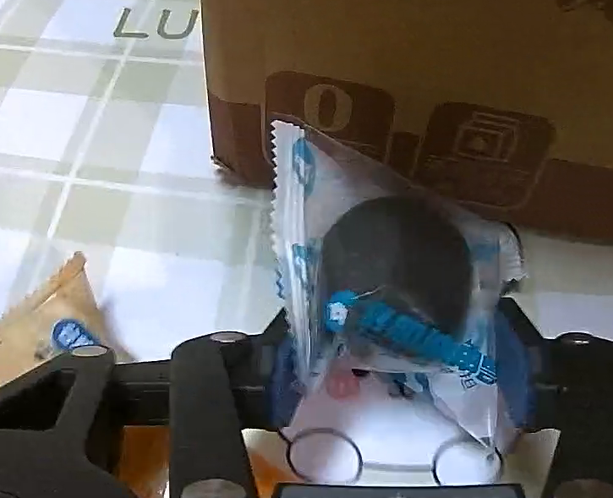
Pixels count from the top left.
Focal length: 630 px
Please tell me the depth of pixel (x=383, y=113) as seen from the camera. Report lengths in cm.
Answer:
Approx. 16.7 cm
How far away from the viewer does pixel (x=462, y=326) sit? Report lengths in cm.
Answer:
Approx. 13.4 cm
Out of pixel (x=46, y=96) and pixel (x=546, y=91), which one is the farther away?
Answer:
Pixel (x=46, y=96)
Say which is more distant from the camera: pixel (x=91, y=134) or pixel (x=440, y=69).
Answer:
Pixel (x=91, y=134)
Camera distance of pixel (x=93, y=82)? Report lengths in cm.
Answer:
Approx. 23.5 cm
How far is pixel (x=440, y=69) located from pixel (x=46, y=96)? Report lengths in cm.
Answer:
Approx. 16.0 cm
